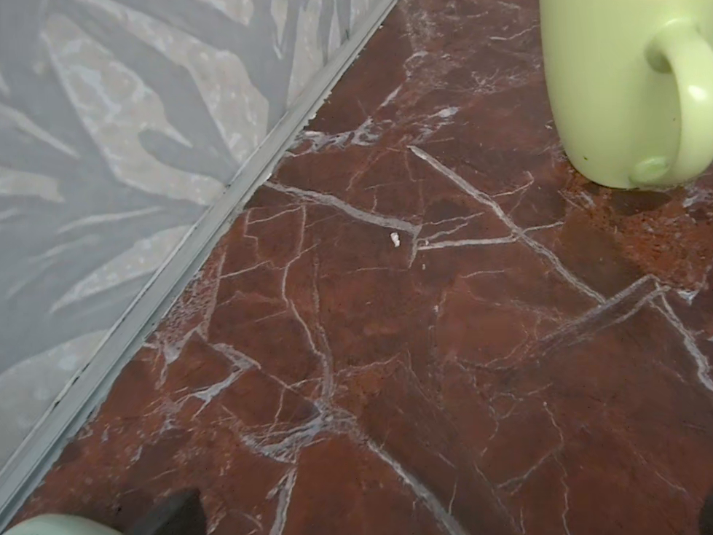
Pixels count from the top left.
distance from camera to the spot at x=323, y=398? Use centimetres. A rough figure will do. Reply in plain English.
In this image, the depth of the spot at x=323, y=398 is roughly 22 centimetres.

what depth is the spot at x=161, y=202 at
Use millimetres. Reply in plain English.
The depth of the spot at x=161, y=202 is 356 millimetres.

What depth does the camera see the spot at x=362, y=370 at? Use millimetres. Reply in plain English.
The z-distance from the camera to the spot at x=362, y=370 is 219 millimetres.

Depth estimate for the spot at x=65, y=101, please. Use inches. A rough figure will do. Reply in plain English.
In this image, the depth of the spot at x=65, y=101 is roughly 12 inches.

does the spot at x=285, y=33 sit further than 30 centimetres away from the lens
yes

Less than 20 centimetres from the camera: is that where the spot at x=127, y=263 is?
no

